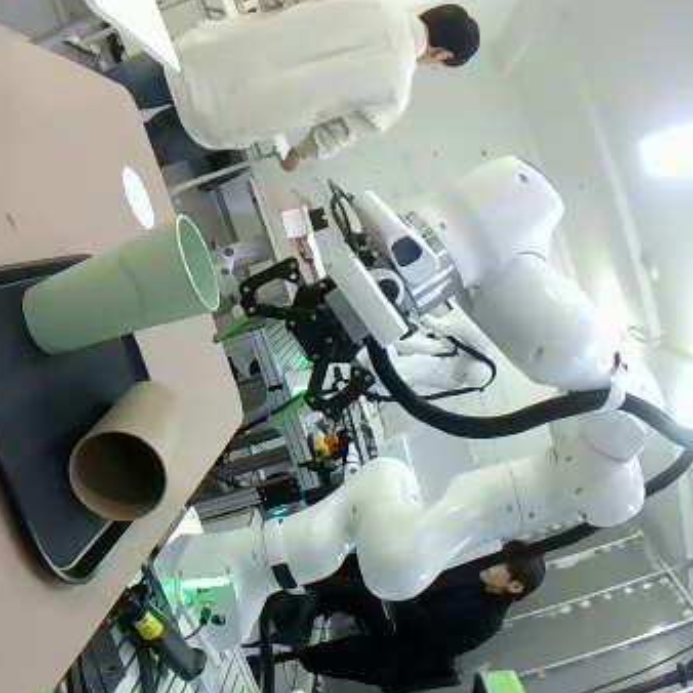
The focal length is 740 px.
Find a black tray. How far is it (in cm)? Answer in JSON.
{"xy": [33, 402], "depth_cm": 61.0}
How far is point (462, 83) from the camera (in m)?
4.678
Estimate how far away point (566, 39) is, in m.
3.413
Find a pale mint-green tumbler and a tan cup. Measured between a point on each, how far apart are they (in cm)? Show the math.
Pale mint-green tumbler: pixel (156, 279), depth ≈ 58.3 cm
Tan cup: pixel (119, 464), depth ≈ 68.8 cm
Difference across the image ≈ 15.9 cm
Depth difference = 68.8 - 58.3 = 10.5 cm
Total distance = sqrt(difference across the image^2 + depth difference^2) = sqrt(15.9^2 + 10.5^2) = 19.1 cm
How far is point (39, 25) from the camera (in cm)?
314.3
